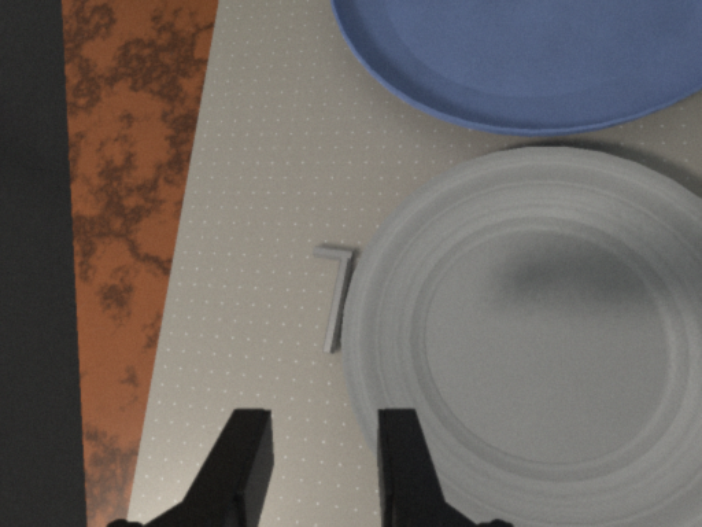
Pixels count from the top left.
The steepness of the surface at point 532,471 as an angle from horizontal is 21 deg.
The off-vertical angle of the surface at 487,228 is 69 deg.
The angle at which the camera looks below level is 73 deg.
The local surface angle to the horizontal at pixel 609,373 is 0 deg.
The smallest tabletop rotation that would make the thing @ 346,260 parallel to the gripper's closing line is 79 deg.
